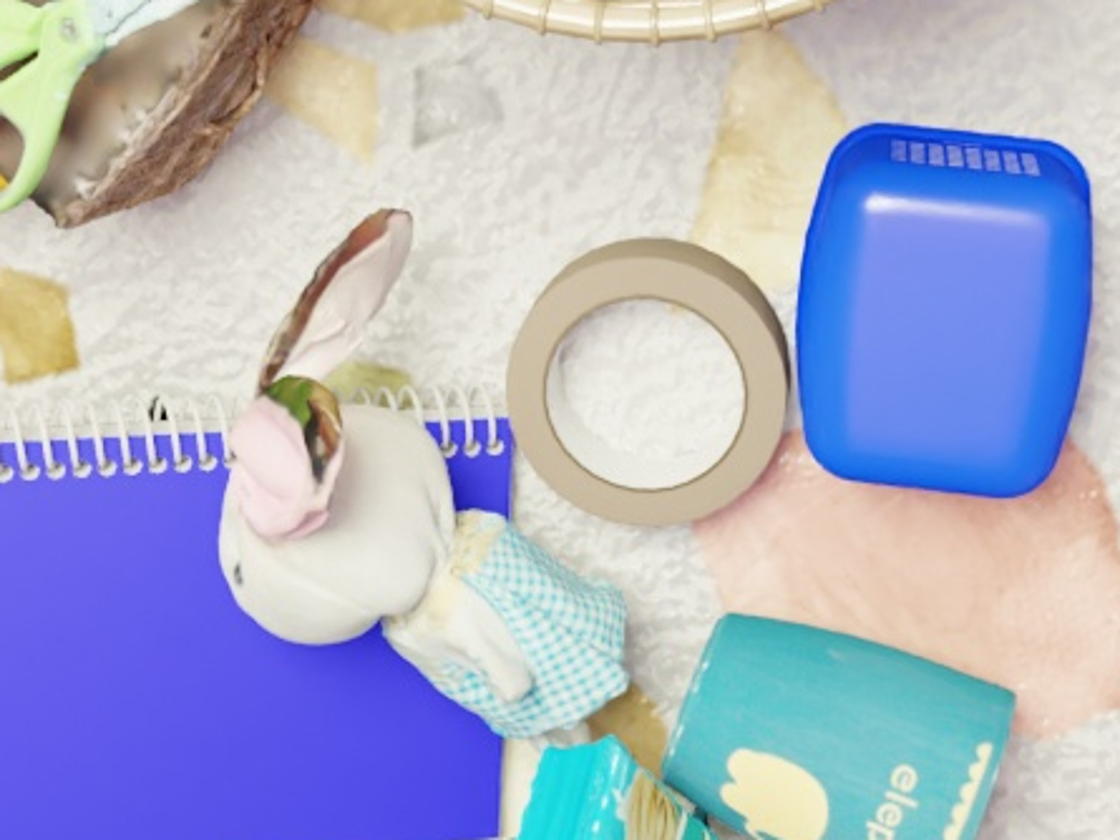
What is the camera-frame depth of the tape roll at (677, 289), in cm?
77.5
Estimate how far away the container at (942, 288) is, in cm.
74.4
